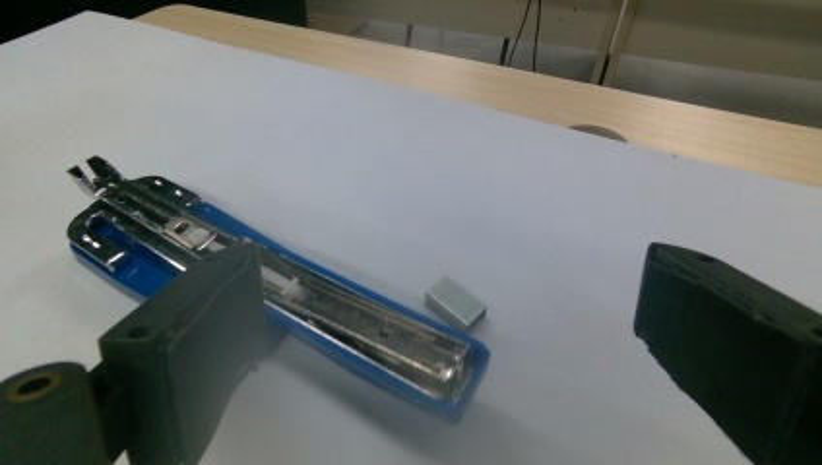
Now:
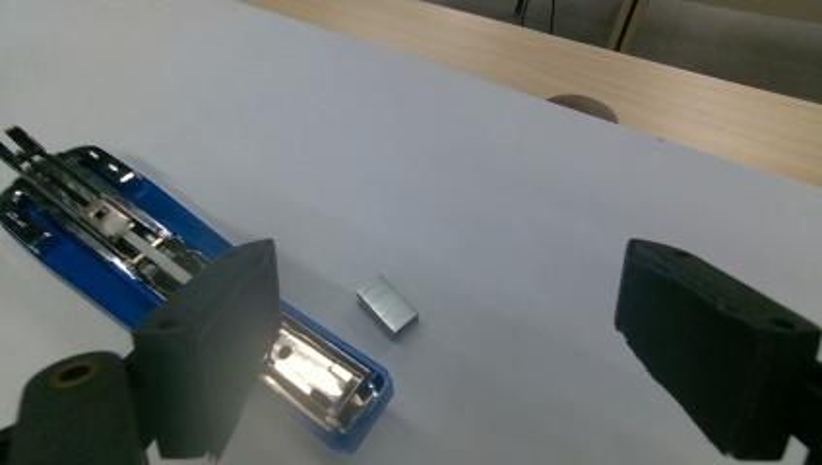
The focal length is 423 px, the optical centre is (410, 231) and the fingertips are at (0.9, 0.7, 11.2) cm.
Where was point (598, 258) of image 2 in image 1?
[632, 258]
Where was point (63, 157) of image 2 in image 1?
[137, 183]
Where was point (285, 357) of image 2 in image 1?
[385, 338]
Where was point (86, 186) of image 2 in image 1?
[161, 206]
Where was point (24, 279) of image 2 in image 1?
[95, 299]
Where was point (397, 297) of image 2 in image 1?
[465, 295]
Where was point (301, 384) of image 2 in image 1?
[405, 361]
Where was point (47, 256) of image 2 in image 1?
[121, 274]
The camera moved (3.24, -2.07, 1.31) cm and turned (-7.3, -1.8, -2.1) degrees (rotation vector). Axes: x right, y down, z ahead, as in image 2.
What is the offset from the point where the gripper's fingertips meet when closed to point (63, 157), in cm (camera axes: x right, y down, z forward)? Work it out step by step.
Match in image 1: (137, 183)
Lens distortion: small
Corrected for the turn = (137, 183) rotated by (7.3, 1.8, 2.1) degrees = (152, 119)
Parallax in x = 152 - 63 = 89 px
Pixels from centre = 152 - 410 = -258 px
Depth = (focal length * move right - pixels from centre * move ahead) / parallax = (423 * 3.24 - (-258) * 1.31) / 89 = (1370.52 - (-337.98)) / 89 = 1708.5 / 89 = 19.2 cm
Right of the camera ~ -16.0 cm
Down from the camera ~ -3.4 cm
Offset = (right, down, depth) - fingertips = (-16.0, -3.4, 19.2) - (0.9, 0.7, 11.2) = (-16.9, -4.1, 8.0) cm
Would closing now pinch that exact spot? no
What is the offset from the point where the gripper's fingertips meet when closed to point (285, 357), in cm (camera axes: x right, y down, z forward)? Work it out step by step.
Match in image 1: (385, 338)
Lens distortion: small
Corrected for the turn = (385, 338) rotated by (7.3, 1.8, 2.1) degrees = (396, 281)
Parallax in x = 396 - 285 = 111 px
Pixels from centre = 396 - 410 = -14 px
Depth = (focal length * move right - pixels from centre * move ahead) / parallax = (423 * 3.24 - (-14) * 1.31) / 111 = (1370.52 - (-18.34)) / 111 = 1388.86 / 111 = 12.5 cm
Right of the camera = (x - centre x) * depth / focal length = (285 - 410) * 12.5 / 423 = -3.7 cm
Down from the camera = (y - centre y) * depth / focal length = (357 - 231) * 12.5 / 423 = 3.7 cm
Offset = (right, down, depth) - fingertips = (-3.7, 3.7, 12.5) - (0.9, 0.7, 11.2) = (-4.6, 3.0, 1.3) cm
Would closing now pinch that exact spot? no
